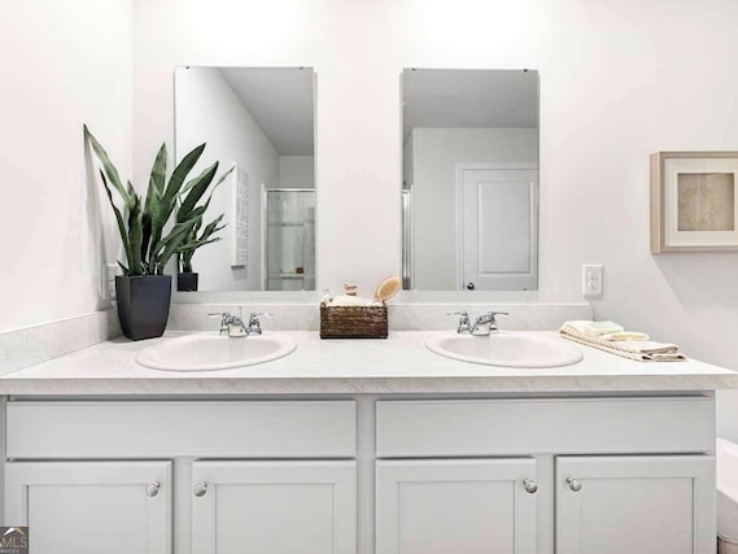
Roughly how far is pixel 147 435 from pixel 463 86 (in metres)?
1.59

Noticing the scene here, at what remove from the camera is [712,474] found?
110cm

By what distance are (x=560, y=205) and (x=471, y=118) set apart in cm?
49

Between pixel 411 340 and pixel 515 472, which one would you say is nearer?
pixel 515 472

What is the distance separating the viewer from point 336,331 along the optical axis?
60.1 inches

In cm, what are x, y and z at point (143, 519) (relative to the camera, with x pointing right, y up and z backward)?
(-55, -59, -104)

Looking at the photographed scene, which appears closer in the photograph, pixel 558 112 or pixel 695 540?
pixel 695 540

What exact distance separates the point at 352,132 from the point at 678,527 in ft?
5.15

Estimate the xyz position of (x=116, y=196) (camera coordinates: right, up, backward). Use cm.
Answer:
(-93, 29, -157)

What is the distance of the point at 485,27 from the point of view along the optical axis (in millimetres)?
1703

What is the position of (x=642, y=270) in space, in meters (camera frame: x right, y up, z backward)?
(1.08, 0.03, -1.73)

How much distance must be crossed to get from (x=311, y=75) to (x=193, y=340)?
3.56 ft

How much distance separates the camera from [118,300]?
1435 millimetres

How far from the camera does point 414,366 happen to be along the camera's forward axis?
1.15 metres

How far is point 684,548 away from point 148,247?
178cm

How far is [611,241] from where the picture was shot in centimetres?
173

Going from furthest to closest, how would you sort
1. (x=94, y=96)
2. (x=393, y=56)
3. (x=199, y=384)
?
(x=393, y=56) → (x=94, y=96) → (x=199, y=384)

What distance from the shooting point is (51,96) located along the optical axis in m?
1.22

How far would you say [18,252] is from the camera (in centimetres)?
110

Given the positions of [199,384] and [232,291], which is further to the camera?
[232,291]

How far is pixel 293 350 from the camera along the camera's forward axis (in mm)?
1317

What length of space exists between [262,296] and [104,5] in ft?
3.73

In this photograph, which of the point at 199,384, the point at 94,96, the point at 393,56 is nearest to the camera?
the point at 199,384
